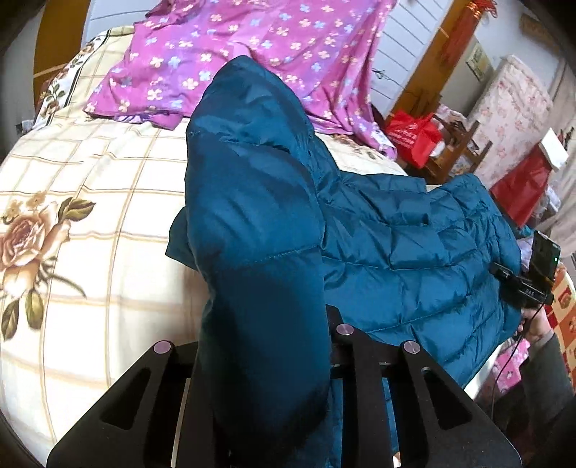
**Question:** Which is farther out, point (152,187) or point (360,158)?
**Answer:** Point (360,158)

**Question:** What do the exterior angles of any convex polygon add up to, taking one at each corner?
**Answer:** They always add up to 360 degrees.

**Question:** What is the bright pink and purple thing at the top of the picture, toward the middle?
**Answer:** It is a pink-purple cloth printed with small flowers.

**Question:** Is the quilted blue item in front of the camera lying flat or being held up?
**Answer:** Partly held up

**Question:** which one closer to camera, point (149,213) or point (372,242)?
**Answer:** Point (372,242)

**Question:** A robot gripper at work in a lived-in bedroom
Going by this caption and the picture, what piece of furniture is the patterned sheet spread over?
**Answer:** Bed

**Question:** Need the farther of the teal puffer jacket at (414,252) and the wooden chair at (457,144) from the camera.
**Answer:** The wooden chair

